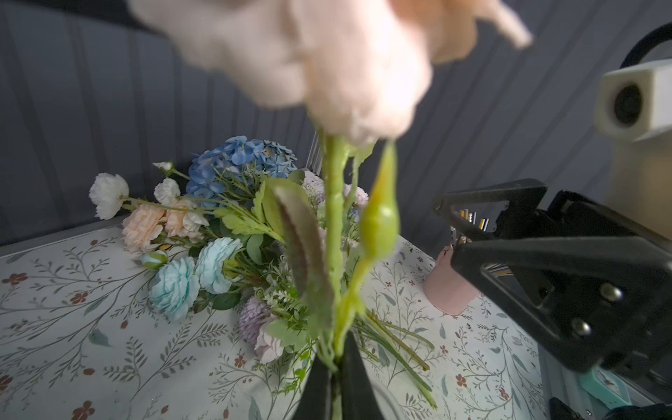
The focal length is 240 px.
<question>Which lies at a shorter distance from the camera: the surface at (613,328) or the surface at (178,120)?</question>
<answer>the surface at (613,328)</answer>
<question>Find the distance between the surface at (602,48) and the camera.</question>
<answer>40.3 centimetres</answer>
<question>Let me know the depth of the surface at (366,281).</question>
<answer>48.0 centimetres</answer>
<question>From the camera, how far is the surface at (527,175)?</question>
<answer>50.9 centimetres</answer>
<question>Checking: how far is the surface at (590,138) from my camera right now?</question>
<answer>44.2 centimetres</answer>
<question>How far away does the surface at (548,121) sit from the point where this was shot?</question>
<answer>46.7 centimetres</answer>
